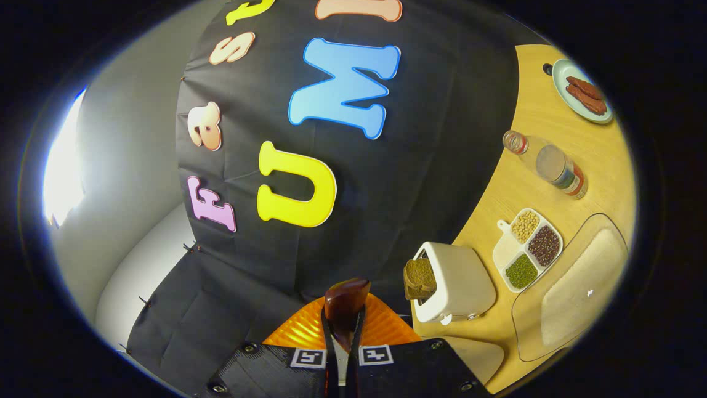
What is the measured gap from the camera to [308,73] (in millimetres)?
478

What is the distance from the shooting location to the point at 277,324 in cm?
72.4

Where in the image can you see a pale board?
(579, 286)

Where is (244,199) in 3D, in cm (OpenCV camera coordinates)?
(-43.5, -0.4, 70.9)

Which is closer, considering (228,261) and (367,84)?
(367,84)

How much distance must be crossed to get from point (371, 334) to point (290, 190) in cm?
64.2

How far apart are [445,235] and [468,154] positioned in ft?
1.053

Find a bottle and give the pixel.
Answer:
(551,162)

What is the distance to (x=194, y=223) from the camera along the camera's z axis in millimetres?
806

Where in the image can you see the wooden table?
[529,119]

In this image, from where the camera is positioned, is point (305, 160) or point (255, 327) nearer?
point (305, 160)

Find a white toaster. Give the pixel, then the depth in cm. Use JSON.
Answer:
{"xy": [456, 286], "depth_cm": 32.7}

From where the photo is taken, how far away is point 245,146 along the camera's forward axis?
0.619 meters

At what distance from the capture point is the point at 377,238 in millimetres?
682

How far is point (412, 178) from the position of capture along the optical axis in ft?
1.900

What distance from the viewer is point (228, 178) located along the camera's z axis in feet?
2.246

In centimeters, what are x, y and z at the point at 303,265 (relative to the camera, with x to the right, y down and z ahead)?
(-21.0, 32.1, 78.4)

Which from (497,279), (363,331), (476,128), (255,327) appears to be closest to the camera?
(363,331)

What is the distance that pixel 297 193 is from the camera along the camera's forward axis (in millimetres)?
668

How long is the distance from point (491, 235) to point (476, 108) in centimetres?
40.5

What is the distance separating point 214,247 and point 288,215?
53.6 centimetres
